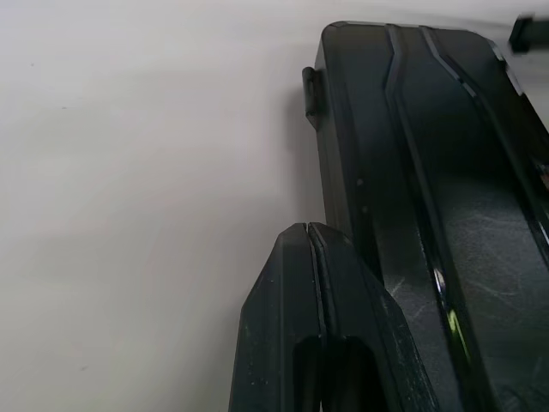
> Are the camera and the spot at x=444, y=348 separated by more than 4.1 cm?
Yes.
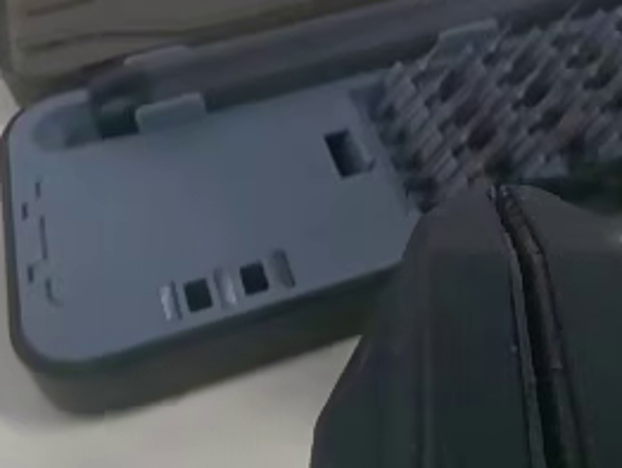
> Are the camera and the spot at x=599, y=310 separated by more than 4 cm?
Yes.
